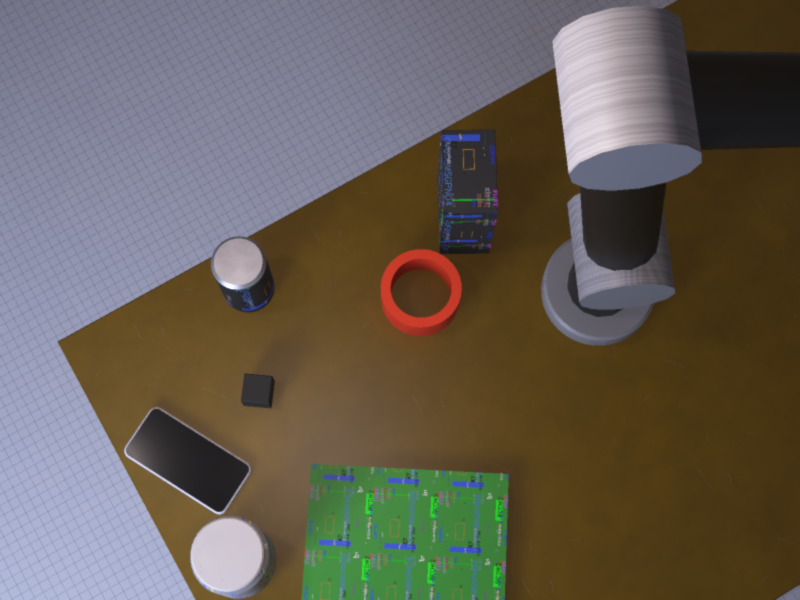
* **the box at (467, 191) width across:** 7cm
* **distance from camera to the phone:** 166cm
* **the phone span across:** 7cm
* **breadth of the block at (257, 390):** 4cm
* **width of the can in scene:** 6cm
